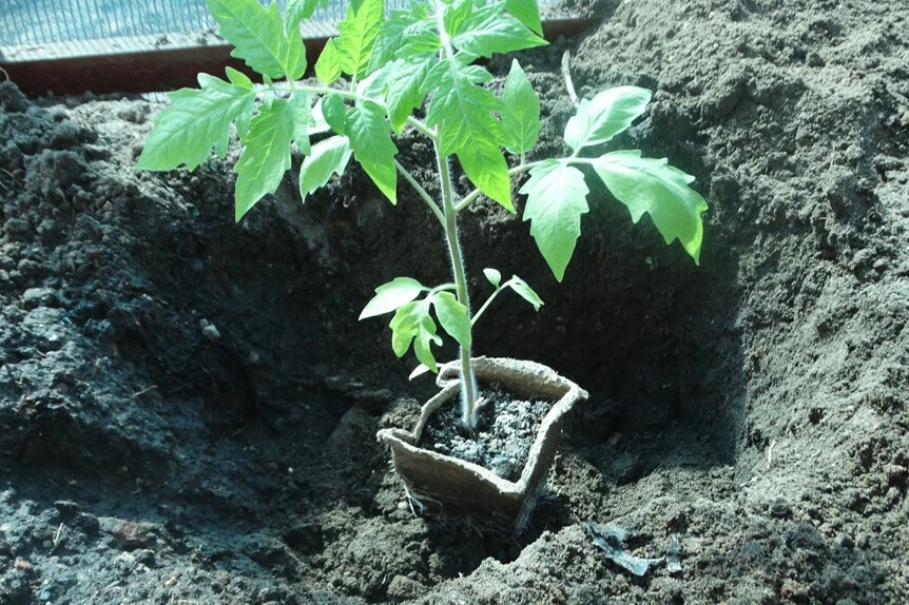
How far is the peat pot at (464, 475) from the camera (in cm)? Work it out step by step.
Edges: (509, 358), (438, 508)
Actual span ≈ 8.3 cm
Apparent span = √((509 − 438)² + (508 − 358)²) = 166 px
Focal length ≈ 1080 px
Depth = focal length × actual span / apparent span = 1080 × 8.3 / 166 = 54.0 cm
